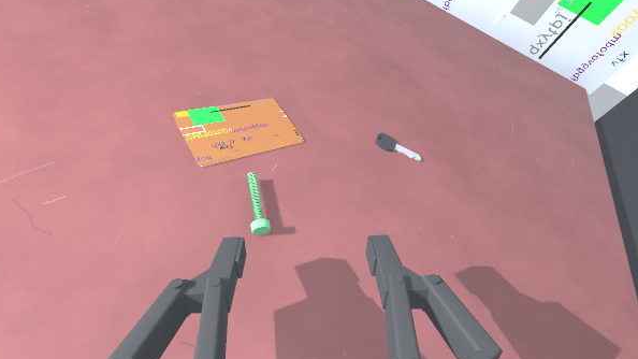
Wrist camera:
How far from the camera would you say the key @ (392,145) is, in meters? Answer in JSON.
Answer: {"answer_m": 0.296}
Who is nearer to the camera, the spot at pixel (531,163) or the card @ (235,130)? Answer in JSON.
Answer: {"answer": "card @ (235,130)"}
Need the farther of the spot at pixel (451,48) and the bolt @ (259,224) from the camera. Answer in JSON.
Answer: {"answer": "spot at pixel (451,48)"}
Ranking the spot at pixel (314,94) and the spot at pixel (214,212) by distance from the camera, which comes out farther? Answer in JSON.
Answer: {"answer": "spot at pixel (314,94)"}
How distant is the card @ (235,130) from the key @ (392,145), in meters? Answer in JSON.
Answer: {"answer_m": 0.137}
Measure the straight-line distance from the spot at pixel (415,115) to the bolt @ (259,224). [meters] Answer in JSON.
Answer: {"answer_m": 0.221}
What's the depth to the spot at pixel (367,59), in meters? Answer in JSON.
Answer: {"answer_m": 0.387}
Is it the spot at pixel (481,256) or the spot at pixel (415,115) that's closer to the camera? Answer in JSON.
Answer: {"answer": "spot at pixel (481,256)"}
